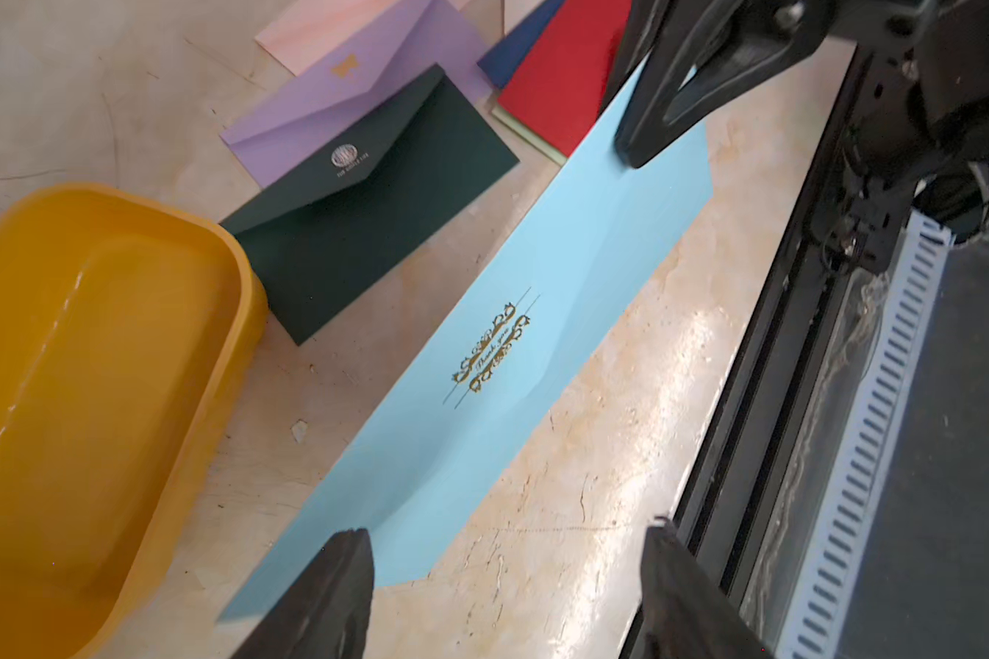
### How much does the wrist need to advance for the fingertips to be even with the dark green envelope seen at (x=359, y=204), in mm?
approximately 312 millimeters

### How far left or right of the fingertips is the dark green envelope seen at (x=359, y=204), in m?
0.106 meters left

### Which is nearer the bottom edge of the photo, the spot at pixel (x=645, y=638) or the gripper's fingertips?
the spot at pixel (x=645, y=638)

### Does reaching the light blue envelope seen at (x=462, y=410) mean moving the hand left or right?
left

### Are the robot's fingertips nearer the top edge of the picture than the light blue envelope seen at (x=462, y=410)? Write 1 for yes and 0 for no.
0

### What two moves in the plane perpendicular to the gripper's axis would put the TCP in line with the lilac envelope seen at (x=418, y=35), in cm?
6.6 centimeters left; 7.1 centimeters up

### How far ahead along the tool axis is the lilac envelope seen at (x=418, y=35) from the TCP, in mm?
approximately 413 millimeters

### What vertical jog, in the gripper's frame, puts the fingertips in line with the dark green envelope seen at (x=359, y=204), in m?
0.038 meters down

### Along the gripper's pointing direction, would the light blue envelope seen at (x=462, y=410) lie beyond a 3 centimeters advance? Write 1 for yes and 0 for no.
1

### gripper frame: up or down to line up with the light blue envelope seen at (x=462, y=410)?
down

